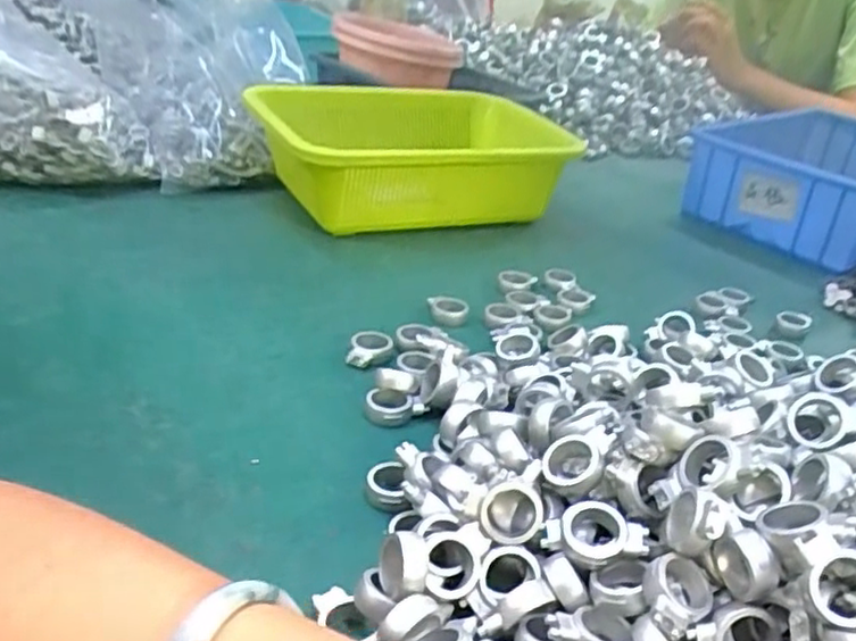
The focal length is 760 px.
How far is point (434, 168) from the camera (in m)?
0.654
